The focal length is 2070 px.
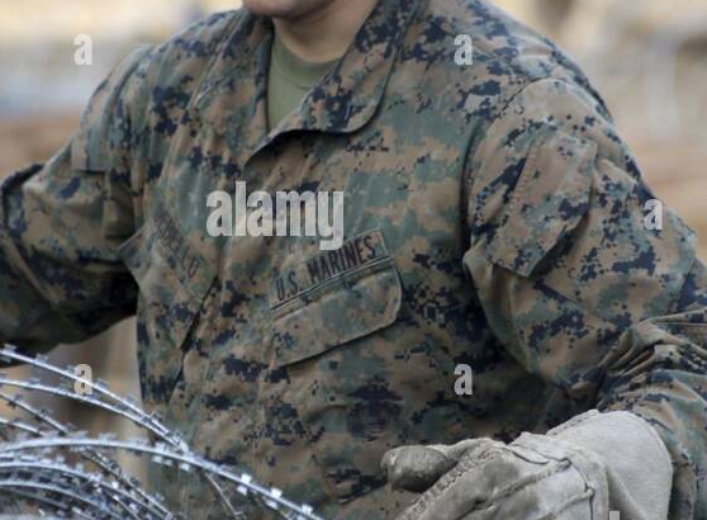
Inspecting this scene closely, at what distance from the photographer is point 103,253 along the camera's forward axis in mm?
3432

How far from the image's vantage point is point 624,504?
8.64ft

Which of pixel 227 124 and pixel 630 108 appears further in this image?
pixel 630 108

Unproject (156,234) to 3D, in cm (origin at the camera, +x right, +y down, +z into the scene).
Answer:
(-32, -4, 332)

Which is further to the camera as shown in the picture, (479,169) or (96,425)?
(96,425)

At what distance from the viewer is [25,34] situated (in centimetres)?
1513

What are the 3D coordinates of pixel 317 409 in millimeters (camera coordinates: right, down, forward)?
(-55, 226, 3133)

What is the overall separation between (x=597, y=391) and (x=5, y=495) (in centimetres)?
86

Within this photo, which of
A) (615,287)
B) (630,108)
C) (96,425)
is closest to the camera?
(615,287)

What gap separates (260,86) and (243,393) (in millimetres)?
493

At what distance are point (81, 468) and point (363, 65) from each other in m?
0.84

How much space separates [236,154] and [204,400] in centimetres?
39

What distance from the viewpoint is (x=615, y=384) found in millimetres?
2892

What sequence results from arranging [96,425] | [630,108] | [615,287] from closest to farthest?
[615,287] < [96,425] < [630,108]

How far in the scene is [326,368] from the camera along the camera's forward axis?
3134 millimetres

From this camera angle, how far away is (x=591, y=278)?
2.93 m

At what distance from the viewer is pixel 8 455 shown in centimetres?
251

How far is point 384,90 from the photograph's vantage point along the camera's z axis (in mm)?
3160

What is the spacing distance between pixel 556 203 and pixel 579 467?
49 centimetres

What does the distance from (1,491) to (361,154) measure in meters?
0.75

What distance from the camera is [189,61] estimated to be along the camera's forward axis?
11.1 ft

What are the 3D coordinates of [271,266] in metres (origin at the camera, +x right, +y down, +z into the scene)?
(-0.13, 0.01, 3.19)
